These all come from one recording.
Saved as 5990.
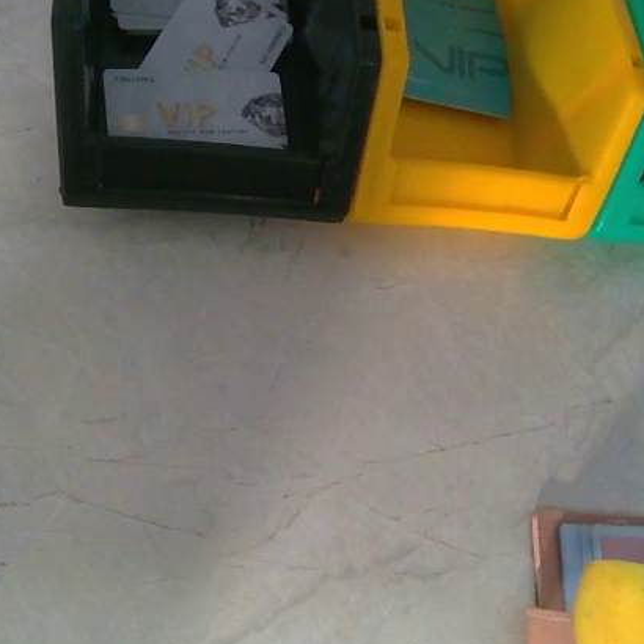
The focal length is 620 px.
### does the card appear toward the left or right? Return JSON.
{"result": "left"}

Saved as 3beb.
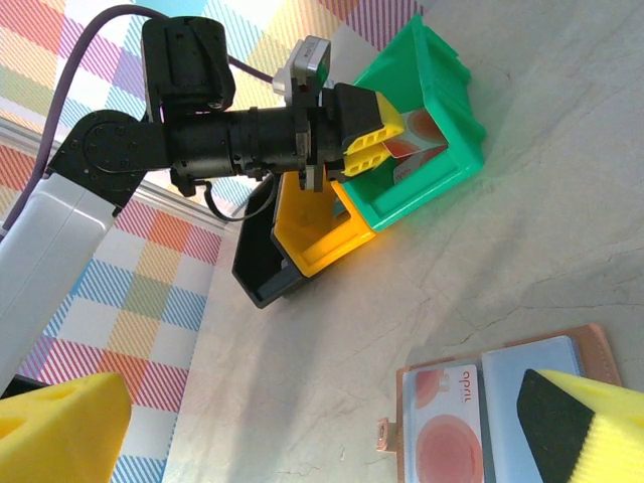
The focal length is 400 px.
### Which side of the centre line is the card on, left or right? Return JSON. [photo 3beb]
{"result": "right"}

